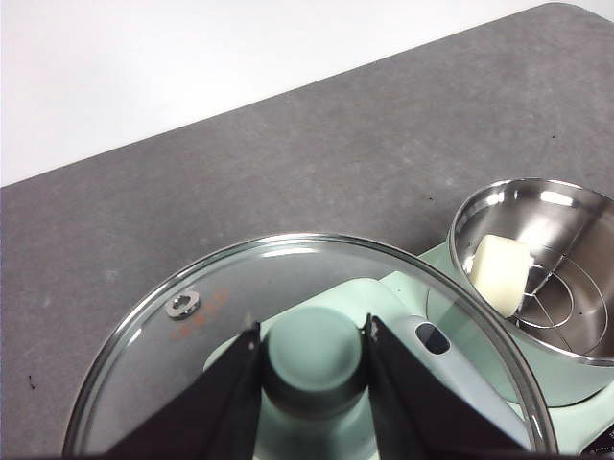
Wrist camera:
Compute the norm of the vector from the spot at pixel (x=428, y=156) to the smooth bun at (x=502, y=271). A rough figure will do. Say it as you would aloud. Answer: twenty-eight centimetres
which one is more distant the smooth bun at (x=502, y=271) or the spot at pixel (x=489, y=129) Answer: the spot at pixel (x=489, y=129)
In this image, is the spot at pixel (x=428, y=156) over 100 centimetres away from the camera? Answer: no
